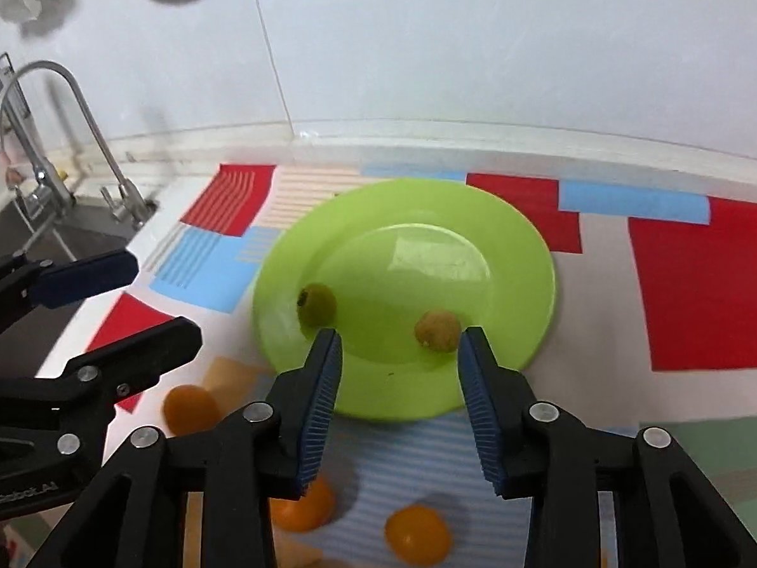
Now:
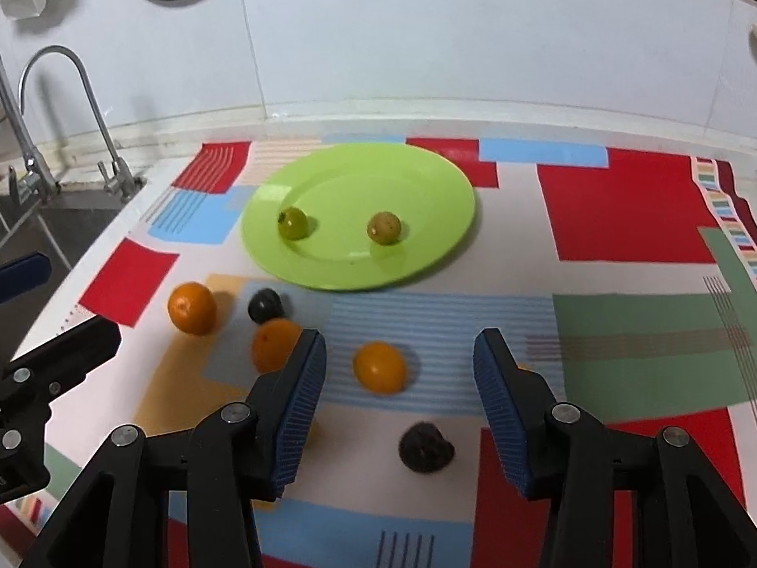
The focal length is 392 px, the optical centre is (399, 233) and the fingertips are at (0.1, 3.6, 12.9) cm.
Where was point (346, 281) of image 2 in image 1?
[383, 405]
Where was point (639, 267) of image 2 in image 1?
[738, 374]
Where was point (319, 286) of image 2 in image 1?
[348, 410]
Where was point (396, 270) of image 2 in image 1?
[450, 391]
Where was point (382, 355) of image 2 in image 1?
[421, 523]
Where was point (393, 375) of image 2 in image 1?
[431, 547]
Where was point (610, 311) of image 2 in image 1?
[701, 442]
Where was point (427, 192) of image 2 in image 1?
[492, 265]
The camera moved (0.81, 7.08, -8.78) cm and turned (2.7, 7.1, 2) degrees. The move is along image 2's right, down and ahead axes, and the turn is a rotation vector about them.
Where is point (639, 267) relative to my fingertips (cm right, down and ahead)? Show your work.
In image 1: (738, 374)
Lens distortion: too large to triangulate
Estimated depth ≈ 29.1 cm
Right of the camera ≈ 20.7 cm
Down from the camera ≈ 3.0 cm
Offset = (right, down, depth) - fingertips = (20.7, 3.0, 29.1) - (0.1, 3.6, 12.9) = (20.6, -0.6, 16.2) cm
Between the fingers? no
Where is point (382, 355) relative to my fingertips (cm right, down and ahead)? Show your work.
In image 1: (421, 523)
Lens distortion: too large to triangulate
Estimated depth ≈ 22.3 cm
Right of the camera ≈ -1.0 cm
Down from the camera ≈ 7.2 cm
Offset = (right, down, depth) - fingertips = (-1.0, 7.2, 22.3) - (0.1, 3.6, 12.9) = (-1.1, 3.6, 9.4) cm
Between the fingers? no
